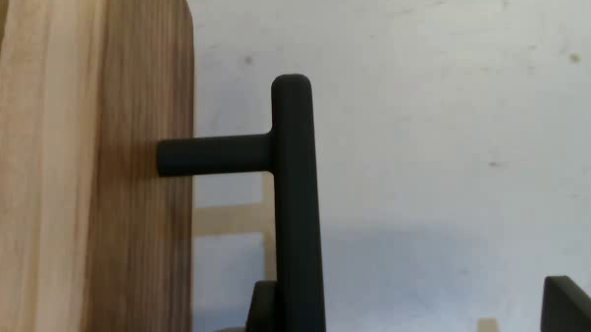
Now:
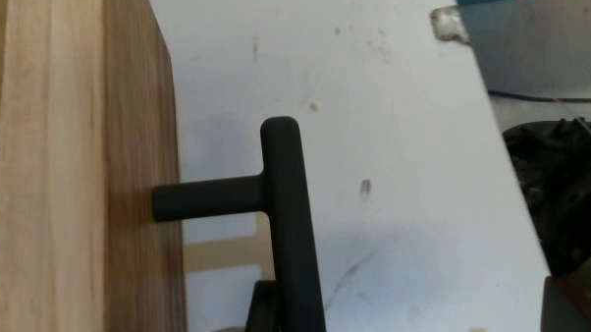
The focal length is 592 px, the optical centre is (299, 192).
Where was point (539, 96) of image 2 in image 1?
out of view
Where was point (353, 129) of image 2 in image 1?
out of view
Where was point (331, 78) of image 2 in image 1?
[589, 28]
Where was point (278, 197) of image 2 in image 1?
moved
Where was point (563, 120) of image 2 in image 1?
out of view
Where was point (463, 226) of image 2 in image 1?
out of view
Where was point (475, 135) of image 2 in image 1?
out of view
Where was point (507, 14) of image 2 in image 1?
out of view
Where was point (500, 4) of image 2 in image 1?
out of view
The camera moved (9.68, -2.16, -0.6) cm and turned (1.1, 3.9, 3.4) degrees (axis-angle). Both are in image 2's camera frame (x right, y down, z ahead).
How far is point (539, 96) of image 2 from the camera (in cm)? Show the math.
Same point in image 1: out of view, so can't triangulate
Depth by eye ~ 89.6 cm
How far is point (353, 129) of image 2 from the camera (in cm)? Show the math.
Same point in image 1: out of view, so can't triangulate
Depth by eye ~ 28.9 cm
